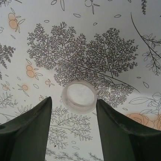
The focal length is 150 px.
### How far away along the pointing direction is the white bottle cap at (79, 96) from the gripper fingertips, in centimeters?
1.9 centimeters.

